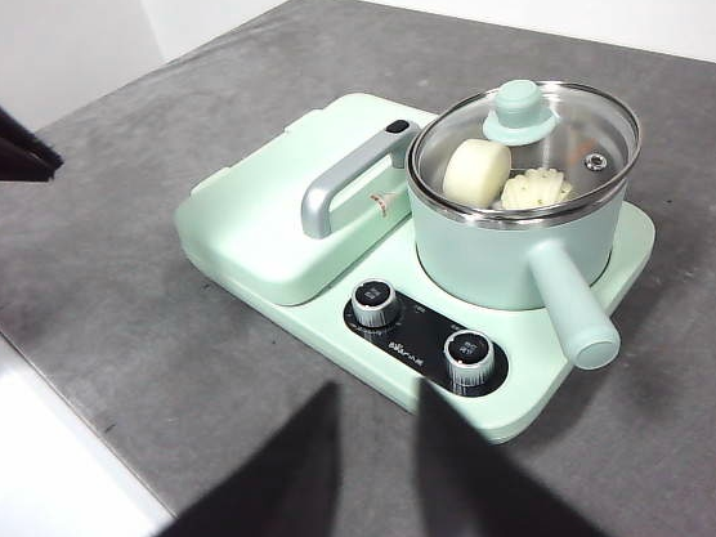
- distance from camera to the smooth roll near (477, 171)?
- The depth is 442 millimetres.
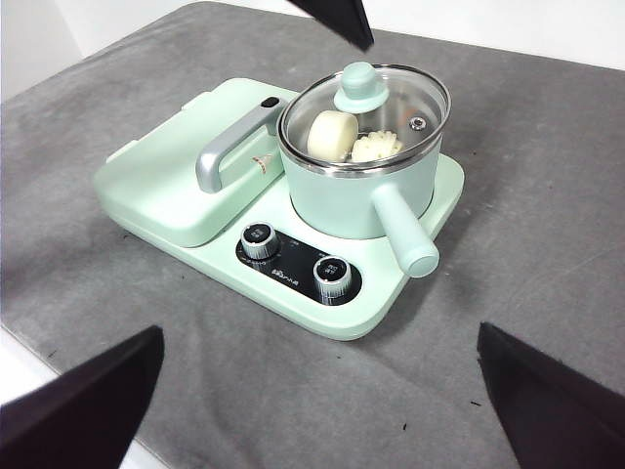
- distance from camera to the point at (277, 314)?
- The depth is 443 millimetres.
